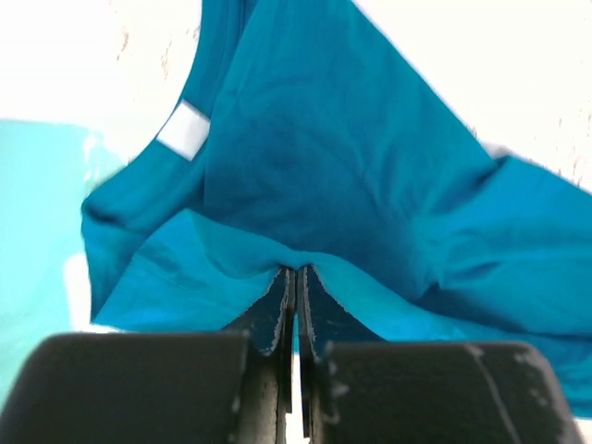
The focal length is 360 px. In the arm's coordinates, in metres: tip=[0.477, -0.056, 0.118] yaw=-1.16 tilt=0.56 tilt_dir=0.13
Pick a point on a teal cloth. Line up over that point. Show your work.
Teal cloth: at (336, 166)
Going straight down, the gripper lands at: (272, 200)
Error right in the picture ≈ 0.043 m
Error up in the picture ≈ 0.022 m
Picture right, in the arm's axes = (cos(yaw), sin(yaw)) = (cos(-1.16), sin(-1.16)) = (0.399, -0.917)
Picture up, in the arm's axes = (-sin(yaw), cos(yaw)) = (0.917, 0.399)
Move = error right × picture right + error up × picture up = 0.043 × (0.399, -0.917) + 0.022 × (0.917, 0.399) = (0.037, -0.031) m
Goal = tip + move = (0.477, -0.056) + (0.037, -0.031) = (0.514, -0.087) m
Distance to move = √(0.037² + (-0.031)²) = 0.048 m
Lined up already (within 0.02 m)? 0.048 ≥ 0.02, so no
